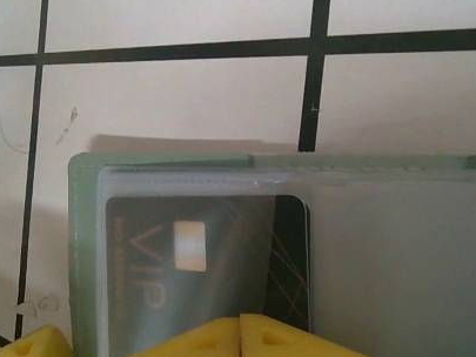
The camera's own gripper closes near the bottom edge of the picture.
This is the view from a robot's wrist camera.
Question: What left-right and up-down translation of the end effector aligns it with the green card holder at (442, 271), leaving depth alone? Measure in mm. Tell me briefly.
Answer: About 36 mm right and 18 mm up.

